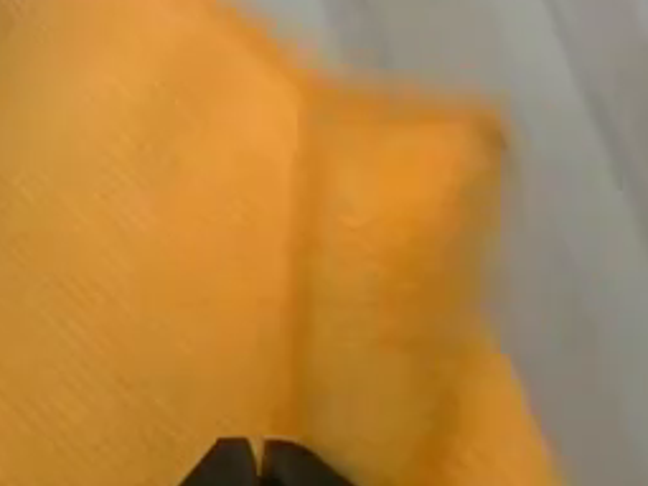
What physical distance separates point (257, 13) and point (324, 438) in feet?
0.275

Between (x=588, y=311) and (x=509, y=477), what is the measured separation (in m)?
0.034

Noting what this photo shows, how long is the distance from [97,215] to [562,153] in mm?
82

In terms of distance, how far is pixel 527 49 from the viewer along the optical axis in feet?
0.549

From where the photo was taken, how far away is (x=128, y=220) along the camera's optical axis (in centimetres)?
13.2

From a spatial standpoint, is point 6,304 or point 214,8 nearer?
point 6,304

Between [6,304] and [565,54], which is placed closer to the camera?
[6,304]

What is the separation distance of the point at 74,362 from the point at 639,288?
0.091m

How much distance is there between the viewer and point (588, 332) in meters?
0.136

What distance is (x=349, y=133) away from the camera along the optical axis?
0.470 feet

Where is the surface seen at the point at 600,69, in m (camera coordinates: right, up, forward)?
(0.050, 0.032, 0.168)

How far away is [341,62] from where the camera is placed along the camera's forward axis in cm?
15.7

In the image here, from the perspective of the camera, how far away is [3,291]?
0.398 ft

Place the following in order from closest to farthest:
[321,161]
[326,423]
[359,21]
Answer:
[326,423] → [321,161] → [359,21]

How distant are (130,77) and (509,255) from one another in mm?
71

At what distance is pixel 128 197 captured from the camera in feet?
0.438

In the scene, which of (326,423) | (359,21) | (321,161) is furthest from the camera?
(359,21)

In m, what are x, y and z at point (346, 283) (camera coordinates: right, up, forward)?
(0.003, -0.006, 0.128)

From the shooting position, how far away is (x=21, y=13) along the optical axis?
146 mm

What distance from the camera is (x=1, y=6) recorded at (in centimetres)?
14.6

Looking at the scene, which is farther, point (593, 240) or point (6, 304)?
point (593, 240)

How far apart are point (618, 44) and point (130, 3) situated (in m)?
0.093

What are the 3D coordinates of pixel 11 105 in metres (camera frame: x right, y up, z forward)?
(-0.054, 0.024, 0.137)
